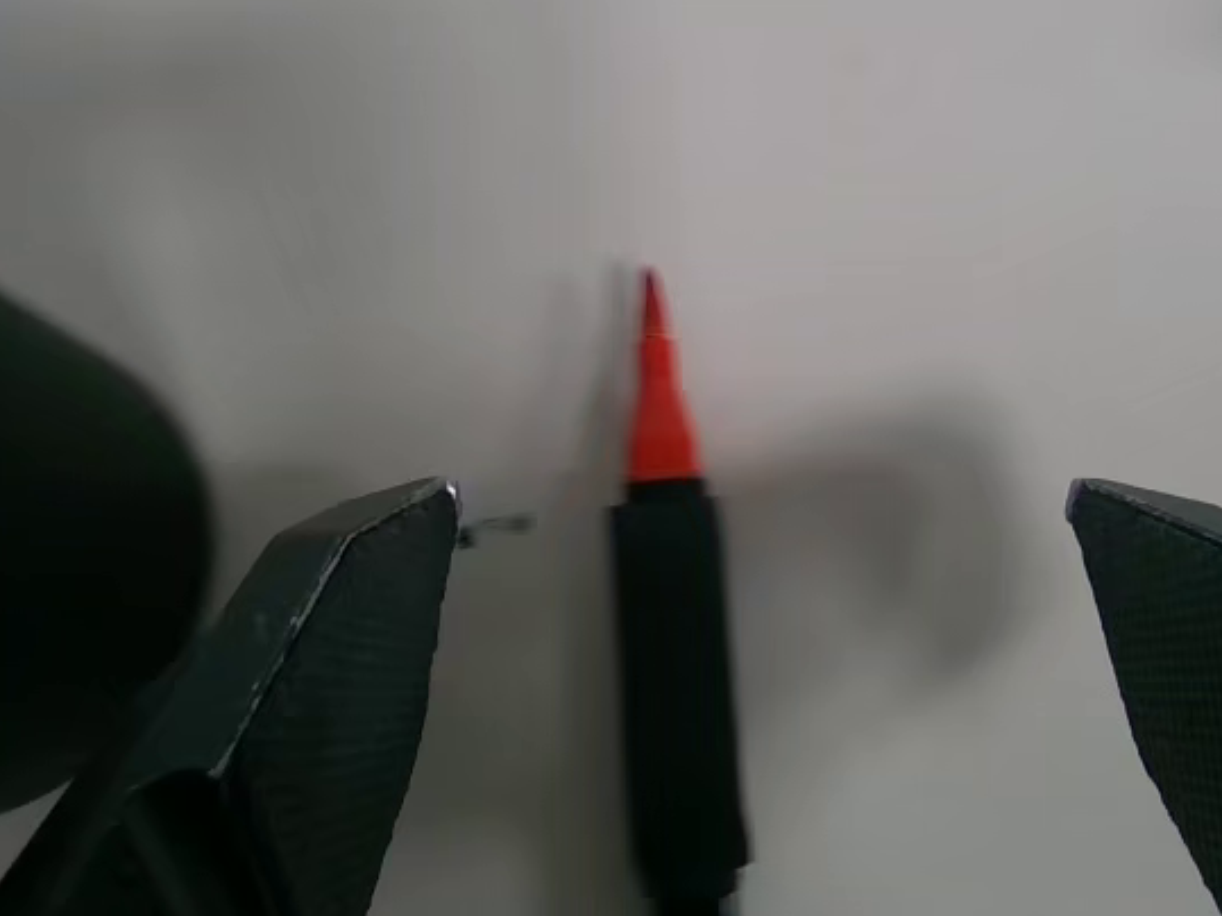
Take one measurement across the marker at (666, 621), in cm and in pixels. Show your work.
True size ≈ 1.3 cm
Opposite edges: (617, 626), (725, 617)
Size in pixels = √((725 − 617)² + (626 − 617)²) = 108 px
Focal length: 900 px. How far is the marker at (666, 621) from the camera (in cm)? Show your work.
Depth = focal length × true size / size in pixels = 900 × 1.3 / 108 = 10.8 cm
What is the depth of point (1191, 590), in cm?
7.8
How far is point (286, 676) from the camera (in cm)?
6.2
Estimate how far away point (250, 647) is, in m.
0.06
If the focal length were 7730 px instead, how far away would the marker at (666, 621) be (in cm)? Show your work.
Depth = focal length × true size / size in pixels = 7730 × 1.3 / 108 = 93.0 cm
